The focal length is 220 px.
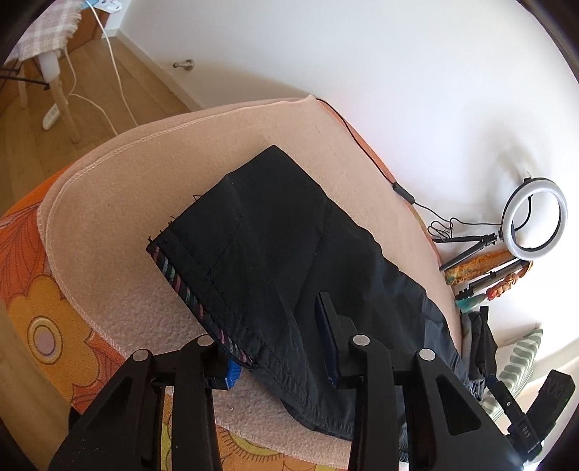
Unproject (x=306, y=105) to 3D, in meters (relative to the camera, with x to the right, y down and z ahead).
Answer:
(0.034, -0.224, 0.319)

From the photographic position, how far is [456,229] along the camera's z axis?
470 mm

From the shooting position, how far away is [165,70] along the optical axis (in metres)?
0.543

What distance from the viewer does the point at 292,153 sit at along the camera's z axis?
0.223 m

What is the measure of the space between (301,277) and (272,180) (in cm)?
7.9

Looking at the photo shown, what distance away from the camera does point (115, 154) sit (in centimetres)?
10.3

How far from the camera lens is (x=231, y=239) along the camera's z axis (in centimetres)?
12.5

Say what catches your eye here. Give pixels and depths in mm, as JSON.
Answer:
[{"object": "black pants", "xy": [289, 261], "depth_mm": 148}, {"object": "peach blanket", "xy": [119, 202], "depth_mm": 98}]

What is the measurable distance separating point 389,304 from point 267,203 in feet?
0.491

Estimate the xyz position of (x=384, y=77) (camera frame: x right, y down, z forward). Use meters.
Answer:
(0.217, -0.359, 0.358)

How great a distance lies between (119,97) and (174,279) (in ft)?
2.442

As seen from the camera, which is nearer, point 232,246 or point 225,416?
point 225,416

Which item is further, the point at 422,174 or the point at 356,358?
the point at 422,174

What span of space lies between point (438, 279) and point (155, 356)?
0.526 meters

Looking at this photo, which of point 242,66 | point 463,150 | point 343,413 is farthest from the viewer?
point 242,66

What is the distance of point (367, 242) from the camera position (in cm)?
21.4

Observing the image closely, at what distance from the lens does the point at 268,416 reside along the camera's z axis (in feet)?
0.313

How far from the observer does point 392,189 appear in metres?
0.409
